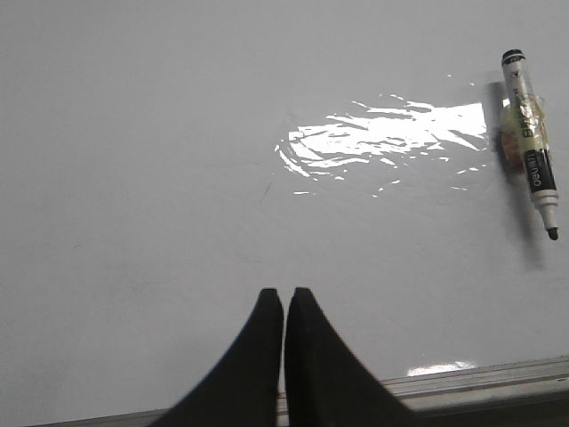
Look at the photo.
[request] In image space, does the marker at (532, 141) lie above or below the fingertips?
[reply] above
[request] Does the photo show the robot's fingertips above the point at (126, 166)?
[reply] no
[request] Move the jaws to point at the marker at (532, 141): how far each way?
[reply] right: 15.5 centimetres and up: 0.7 centimetres
